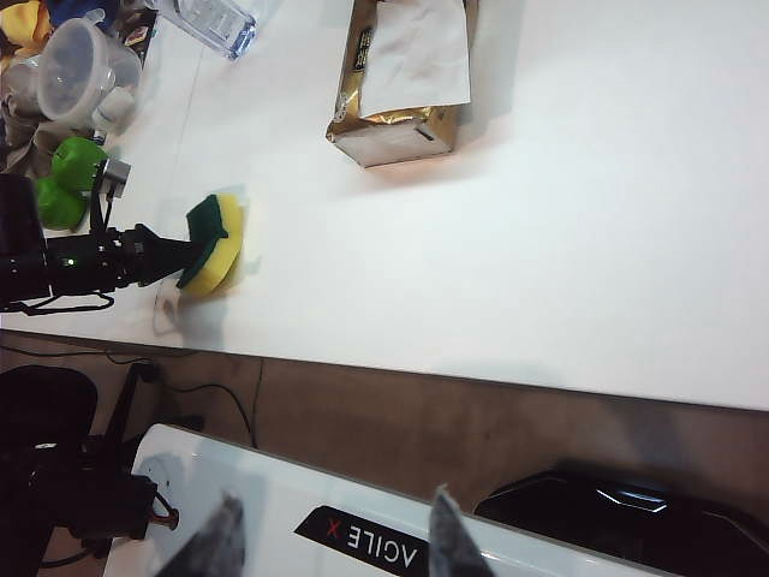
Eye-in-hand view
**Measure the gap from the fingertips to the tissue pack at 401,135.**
Approx. 36.5 cm

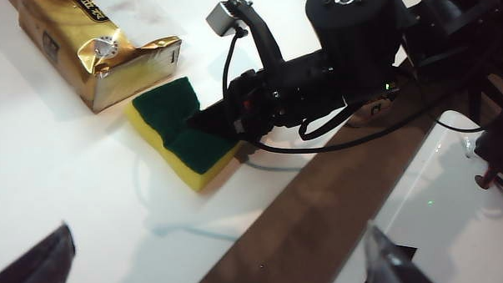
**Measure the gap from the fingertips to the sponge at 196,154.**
Approx. 25.7 cm

